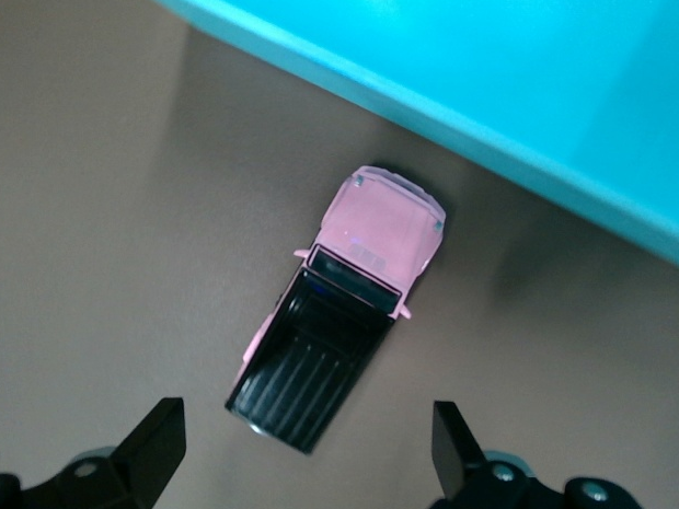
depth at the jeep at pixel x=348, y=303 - 0.176 metres
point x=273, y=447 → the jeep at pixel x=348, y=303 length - 0.105 metres
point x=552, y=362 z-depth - 0.205 metres
